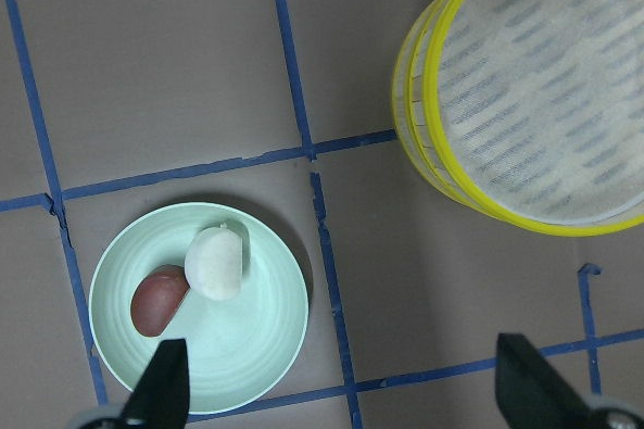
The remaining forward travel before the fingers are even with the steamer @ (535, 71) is 23.5 cm.
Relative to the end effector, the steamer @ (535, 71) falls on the right.
